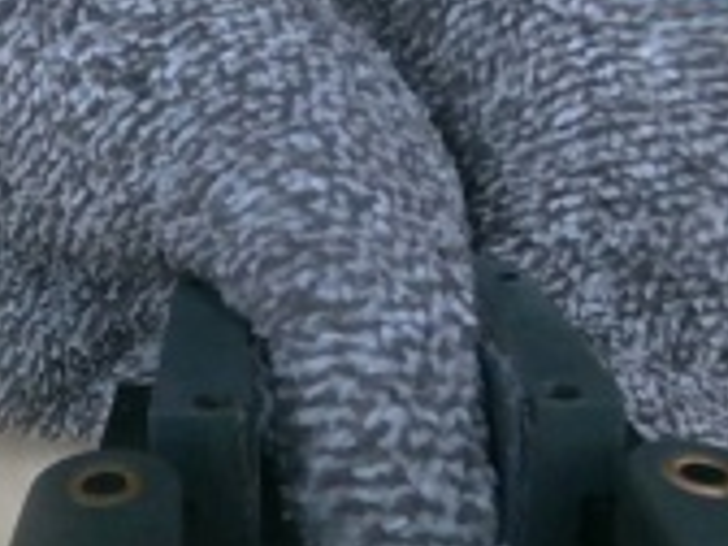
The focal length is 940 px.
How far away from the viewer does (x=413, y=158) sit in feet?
0.27

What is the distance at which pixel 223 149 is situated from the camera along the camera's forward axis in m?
0.08

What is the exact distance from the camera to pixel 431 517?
7.2 cm

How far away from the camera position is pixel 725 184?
9.0 cm

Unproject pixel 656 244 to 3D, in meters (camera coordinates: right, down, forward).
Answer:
(0.026, -0.003, 0.090)

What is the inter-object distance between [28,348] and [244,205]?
29 mm

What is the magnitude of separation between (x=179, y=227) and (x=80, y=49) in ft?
0.06

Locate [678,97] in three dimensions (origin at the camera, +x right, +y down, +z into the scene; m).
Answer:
(0.028, -0.016, 0.090)

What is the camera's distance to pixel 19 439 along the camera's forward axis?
0.12 metres

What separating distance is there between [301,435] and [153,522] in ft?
0.05

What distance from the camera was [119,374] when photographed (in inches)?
3.63

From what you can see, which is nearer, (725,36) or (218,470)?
(218,470)

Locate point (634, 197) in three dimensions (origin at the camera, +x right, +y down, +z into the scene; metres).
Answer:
(0.024, -0.007, 0.089)

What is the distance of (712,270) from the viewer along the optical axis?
9.0 cm

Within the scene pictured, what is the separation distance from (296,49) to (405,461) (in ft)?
0.12

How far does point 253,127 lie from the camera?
3.11 inches

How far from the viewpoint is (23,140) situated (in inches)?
3.12

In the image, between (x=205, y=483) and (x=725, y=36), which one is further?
(x=725, y=36)

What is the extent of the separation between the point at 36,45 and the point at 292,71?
22 millimetres
